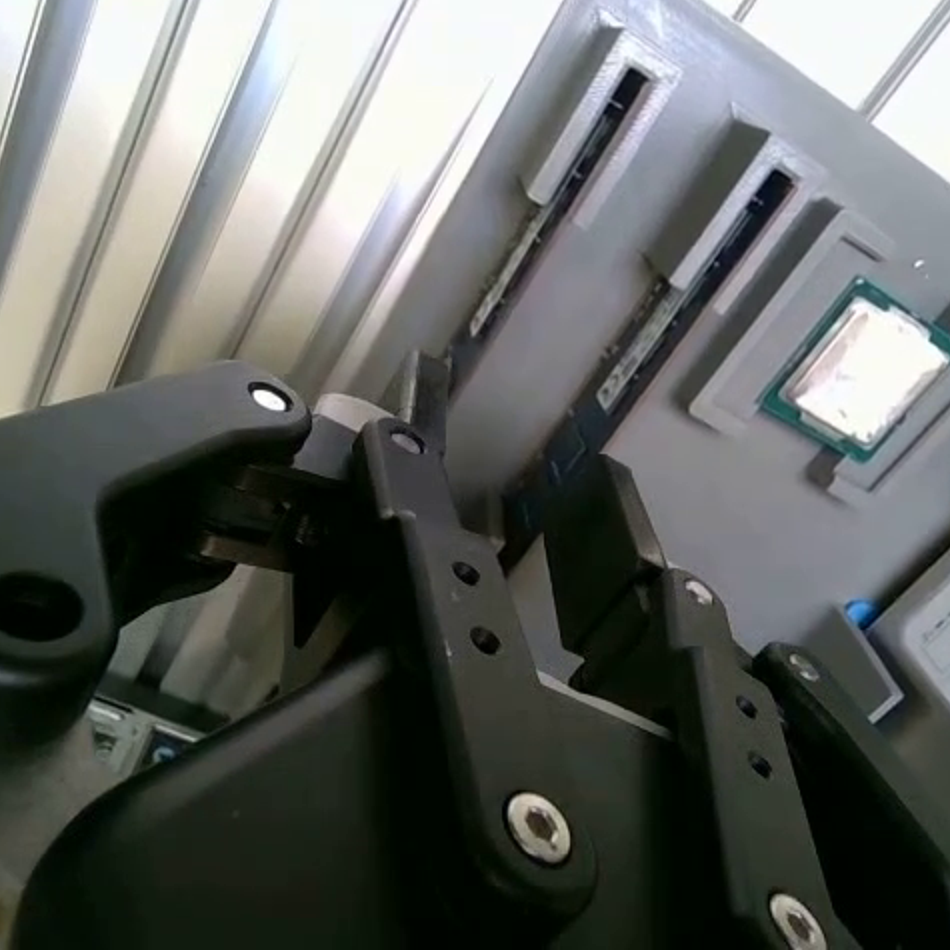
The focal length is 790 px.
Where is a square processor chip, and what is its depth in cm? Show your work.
Pixel: (873, 359)
Edge pixels: (813, 437), (910, 315)
Size in the image = √((910 − 813)² + (437 − 315)²) = 156 px
True size ≈ 3.6 cm
Distance from the camera = focal length × true size ÷ size in the image = 790 × 3.6 ÷ 156 = 18.2 cm
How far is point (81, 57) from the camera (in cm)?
16.9
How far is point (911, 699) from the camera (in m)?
0.219
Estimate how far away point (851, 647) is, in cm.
23.0
